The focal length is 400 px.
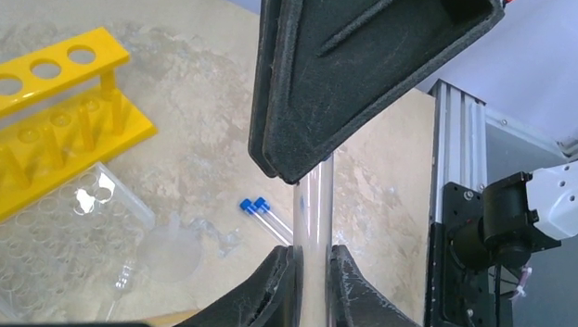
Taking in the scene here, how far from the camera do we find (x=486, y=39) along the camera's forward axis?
0.58 meters

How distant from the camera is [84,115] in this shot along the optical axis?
1.222ft

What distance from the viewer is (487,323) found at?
0.46 meters

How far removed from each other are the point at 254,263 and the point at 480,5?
36.5cm

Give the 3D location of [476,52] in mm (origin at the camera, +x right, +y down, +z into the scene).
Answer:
(296, -175, 607)

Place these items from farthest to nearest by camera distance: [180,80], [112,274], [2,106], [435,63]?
[180,80]
[112,274]
[2,106]
[435,63]

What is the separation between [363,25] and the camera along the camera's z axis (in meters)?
0.11

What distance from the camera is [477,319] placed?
45.9 centimetres

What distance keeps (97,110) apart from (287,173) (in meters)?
0.39

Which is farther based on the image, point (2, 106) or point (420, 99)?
point (420, 99)

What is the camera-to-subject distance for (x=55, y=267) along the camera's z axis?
0.38m

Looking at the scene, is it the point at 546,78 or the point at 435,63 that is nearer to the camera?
the point at 435,63

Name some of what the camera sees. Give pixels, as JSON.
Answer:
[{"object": "clear test tube", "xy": [314, 205]}, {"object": "clear well plate", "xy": [37, 252]}]

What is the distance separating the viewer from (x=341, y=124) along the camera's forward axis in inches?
4.52

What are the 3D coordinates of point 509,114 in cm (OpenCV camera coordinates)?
(39.8, -8.9, 68.0)

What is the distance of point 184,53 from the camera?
1.767ft

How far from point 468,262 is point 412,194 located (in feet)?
0.39

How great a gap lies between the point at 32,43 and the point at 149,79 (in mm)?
123
